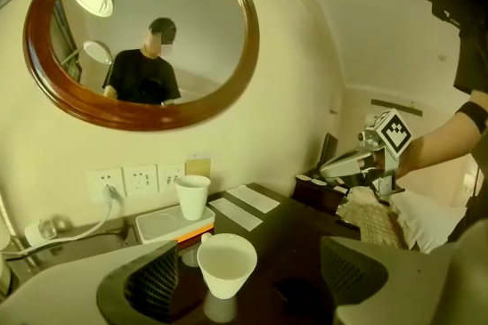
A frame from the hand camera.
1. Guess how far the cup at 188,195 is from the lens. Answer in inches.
The camera is 10.8 inches from the cup at 188,195.
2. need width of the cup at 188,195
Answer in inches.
The cup at 188,195: about 2.5 inches.
